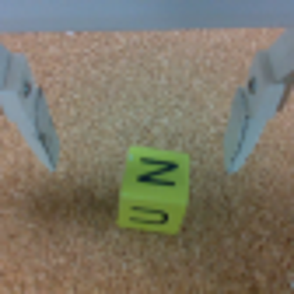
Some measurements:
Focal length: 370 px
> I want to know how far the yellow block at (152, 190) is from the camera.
Approximately 187 millimeters.
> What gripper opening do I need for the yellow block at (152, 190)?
Approximately 32 millimeters.
